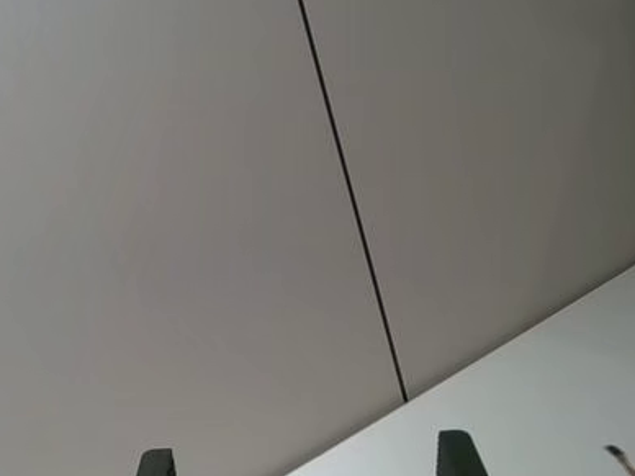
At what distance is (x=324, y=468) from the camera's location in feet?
1.794

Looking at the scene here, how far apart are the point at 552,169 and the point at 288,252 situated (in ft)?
0.988

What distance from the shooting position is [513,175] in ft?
2.098

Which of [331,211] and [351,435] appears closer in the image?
[331,211]

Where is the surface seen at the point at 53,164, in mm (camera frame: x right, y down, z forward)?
(-181, -51, 431)

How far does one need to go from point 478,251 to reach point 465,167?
0.084 m

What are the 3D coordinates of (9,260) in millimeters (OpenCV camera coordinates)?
(-210, 16, 424)

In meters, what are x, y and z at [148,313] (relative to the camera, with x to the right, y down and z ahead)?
(-0.128, 0.057, 0.479)

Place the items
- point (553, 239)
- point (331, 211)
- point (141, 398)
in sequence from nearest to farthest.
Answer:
1. point (141, 398)
2. point (331, 211)
3. point (553, 239)

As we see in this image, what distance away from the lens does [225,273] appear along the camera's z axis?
1.661 ft

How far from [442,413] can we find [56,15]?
447 millimetres

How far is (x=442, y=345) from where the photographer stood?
63.0 cm

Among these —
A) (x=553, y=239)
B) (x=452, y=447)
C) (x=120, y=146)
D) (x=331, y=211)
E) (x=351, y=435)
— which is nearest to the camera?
(x=452, y=447)

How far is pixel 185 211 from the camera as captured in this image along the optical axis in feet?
1.585

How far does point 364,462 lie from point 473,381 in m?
0.139

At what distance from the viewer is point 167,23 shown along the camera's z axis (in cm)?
45.7

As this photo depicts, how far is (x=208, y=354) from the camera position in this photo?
1.668 feet

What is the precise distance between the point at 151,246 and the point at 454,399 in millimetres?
311

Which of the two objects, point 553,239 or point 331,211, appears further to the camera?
point 553,239

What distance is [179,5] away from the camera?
460mm

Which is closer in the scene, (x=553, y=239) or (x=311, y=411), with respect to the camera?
(x=311, y=411)

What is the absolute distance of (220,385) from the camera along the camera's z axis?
0.517m

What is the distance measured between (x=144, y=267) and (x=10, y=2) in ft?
0.657
